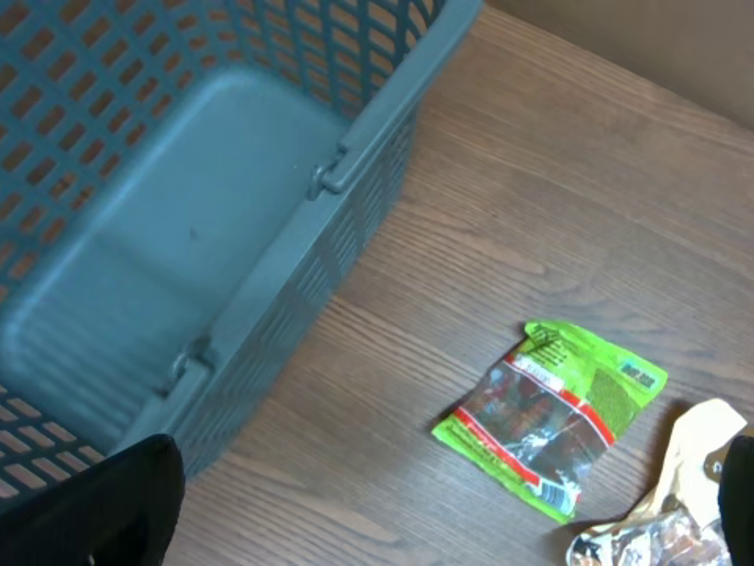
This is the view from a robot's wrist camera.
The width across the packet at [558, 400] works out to 120 millimetres.
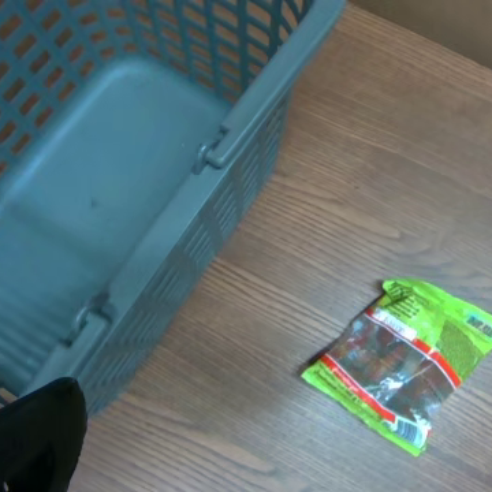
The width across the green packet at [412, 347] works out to 120 millimetres.
